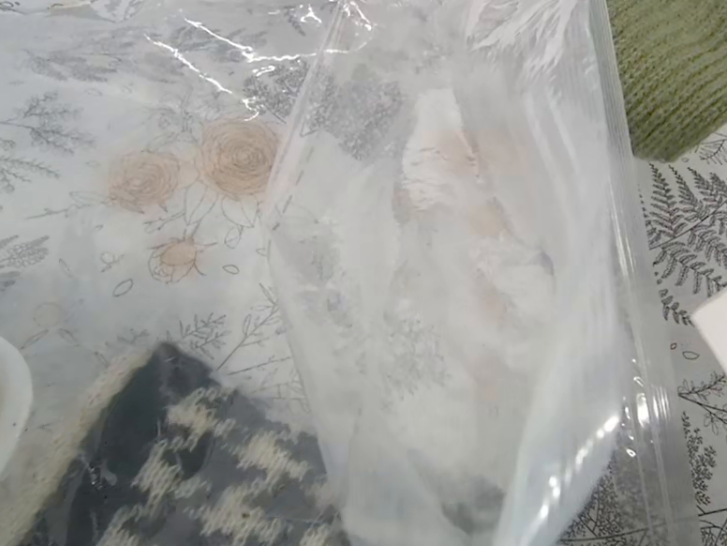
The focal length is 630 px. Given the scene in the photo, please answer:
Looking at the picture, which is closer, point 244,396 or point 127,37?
point 244,396

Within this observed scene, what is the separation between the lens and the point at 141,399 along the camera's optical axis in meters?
0.238

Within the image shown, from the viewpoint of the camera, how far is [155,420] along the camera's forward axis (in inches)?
9.27

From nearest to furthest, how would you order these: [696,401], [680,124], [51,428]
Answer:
1. [51,428]
2. [696,401]
3. [680,124]

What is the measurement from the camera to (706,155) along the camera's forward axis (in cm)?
34.7

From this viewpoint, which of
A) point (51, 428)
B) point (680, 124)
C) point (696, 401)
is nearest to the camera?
point (51, 428)

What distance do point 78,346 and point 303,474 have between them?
9.1cm

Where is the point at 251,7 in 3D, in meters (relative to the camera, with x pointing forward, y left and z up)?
(0.338, 0.055, 0.129)

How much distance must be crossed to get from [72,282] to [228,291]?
55 mm

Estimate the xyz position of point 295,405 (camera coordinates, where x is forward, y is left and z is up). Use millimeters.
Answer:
(244, 23, -47)

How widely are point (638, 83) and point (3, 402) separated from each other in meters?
0.302

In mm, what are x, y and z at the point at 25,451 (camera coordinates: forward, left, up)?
(225, 108, -55)

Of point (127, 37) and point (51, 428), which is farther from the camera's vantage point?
point (127, 37)

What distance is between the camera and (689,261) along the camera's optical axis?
30.9cm

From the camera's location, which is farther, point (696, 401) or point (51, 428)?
point (696, 401)

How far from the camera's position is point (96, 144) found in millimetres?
284

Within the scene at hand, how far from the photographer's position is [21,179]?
0.271 metres

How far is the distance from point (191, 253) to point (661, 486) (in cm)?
21.1

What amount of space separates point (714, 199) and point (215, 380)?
0.277m

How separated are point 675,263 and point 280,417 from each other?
20.8 cm

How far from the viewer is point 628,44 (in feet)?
1.031

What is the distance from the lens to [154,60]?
0.310 metres

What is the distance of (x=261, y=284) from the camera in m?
0.265
